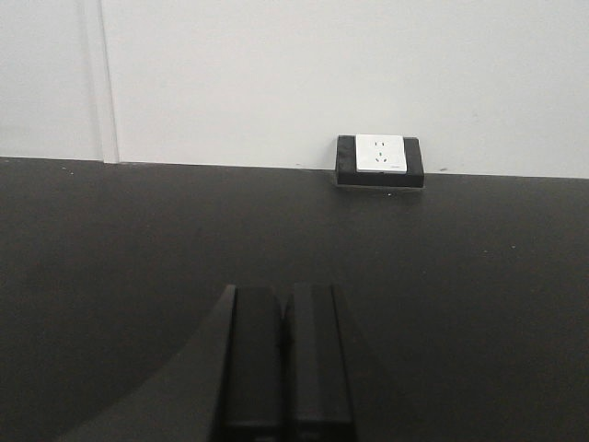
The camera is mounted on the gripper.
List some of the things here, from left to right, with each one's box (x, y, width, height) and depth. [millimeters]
- black outlet box: [335, 135, 89, 53], 770 mm
- white power outlet: [355, 134, 52, 39], 786 mm

